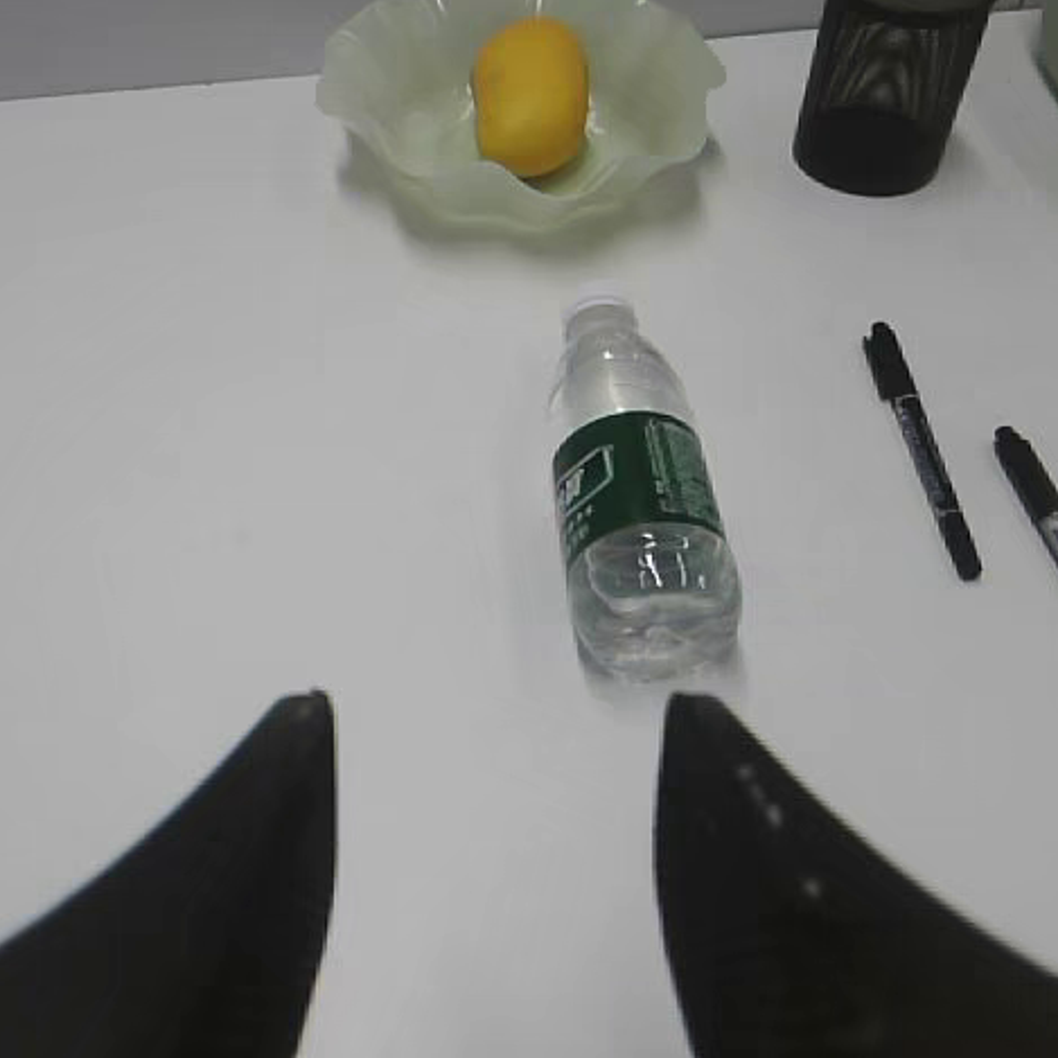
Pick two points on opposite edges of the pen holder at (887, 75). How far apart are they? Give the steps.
Real size ≈ 7.6 cm
Edges: (813, 60), (963, 94)
Apparent size = sqrt((963 - 813)^2 + (94 - 60)^2) = 154 px
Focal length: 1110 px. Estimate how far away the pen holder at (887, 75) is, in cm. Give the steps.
Depth = focal length * real size / apparent size = 1110 * 7.6 / 154 = 54.8 cm
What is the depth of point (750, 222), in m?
0.585
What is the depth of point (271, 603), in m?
0.429
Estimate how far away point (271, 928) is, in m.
0.092
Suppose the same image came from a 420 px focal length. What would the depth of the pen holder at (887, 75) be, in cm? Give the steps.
Depth = focal length * real size / apparent size = 420 * 7.6 / 154 = 20.7 cm
